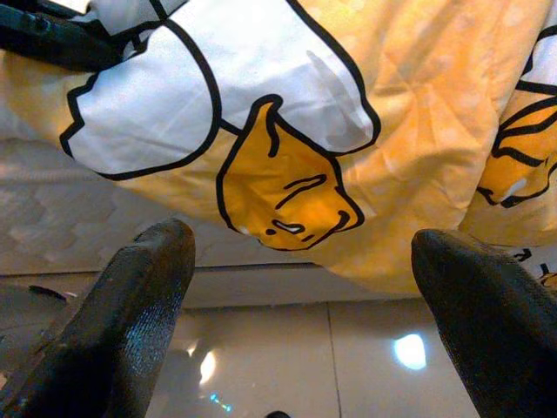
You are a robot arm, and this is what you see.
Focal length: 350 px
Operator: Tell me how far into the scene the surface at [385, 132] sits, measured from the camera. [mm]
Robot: It's 262 millimetres away.
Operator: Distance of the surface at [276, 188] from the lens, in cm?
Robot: About 30.3 centimetres from the camera.
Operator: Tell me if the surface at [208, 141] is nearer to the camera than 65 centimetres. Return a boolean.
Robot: True
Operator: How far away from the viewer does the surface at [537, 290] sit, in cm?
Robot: Looks like 6.6 centimetres.
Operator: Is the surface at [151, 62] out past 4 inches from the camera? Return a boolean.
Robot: True
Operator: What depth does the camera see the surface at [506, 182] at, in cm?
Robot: The surface at [506, 182] sits about 26.2 centimetres away.
